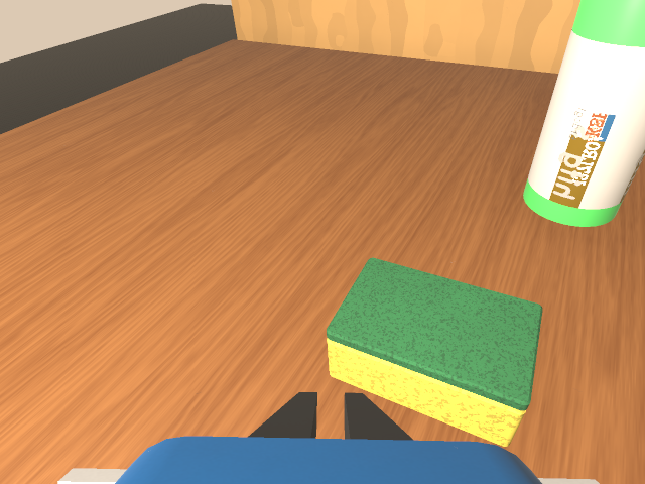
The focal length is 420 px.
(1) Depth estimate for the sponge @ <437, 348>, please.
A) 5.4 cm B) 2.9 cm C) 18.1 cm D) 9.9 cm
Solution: C
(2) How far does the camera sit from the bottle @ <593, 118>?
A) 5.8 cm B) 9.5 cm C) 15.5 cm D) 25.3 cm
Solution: D
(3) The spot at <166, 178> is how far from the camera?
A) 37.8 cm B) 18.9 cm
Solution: A
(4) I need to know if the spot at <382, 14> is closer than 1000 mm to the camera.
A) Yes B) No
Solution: A
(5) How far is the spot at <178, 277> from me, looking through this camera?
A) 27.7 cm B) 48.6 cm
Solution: A
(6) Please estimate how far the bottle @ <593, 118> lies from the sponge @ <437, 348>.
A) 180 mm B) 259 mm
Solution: A
